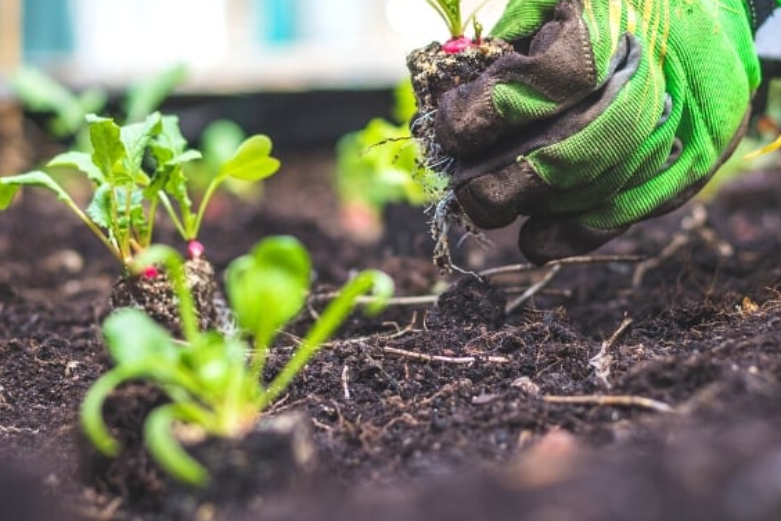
As for the plant seedling in soil at (220, 356) and the seedling rosette at (442, 2), the farther away is the seedling rosette.
Relative to the camera, the gardening glove at (630, 49) sits at a depth of 0.529 m.
From the viewpoint of this photo, the point at (715, 63) is 0.544 m away.
The estimated distance from the seedling rosette at (442, 2) to the gardening glove at (630, 49) is 0.069 m.
Looking through the camera, the point at (706, 42) is about 0.545 m away.
The z-distance from the camera to the point at (245, 100) is 0.990 m.
The depth at the point at (625, 83) is 0.520 m.
